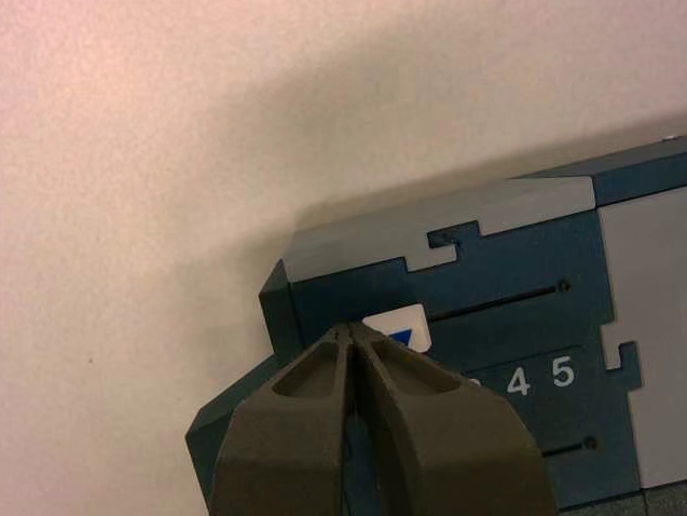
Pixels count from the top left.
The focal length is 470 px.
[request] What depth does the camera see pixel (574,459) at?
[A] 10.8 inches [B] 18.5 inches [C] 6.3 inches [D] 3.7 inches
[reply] [C] 6.3 inches
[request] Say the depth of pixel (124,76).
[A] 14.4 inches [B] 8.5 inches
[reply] [B] 8.5 inches
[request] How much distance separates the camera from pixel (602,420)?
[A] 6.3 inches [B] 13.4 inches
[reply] [A] 6.3 inches
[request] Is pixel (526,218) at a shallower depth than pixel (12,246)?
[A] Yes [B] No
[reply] [A] Yes
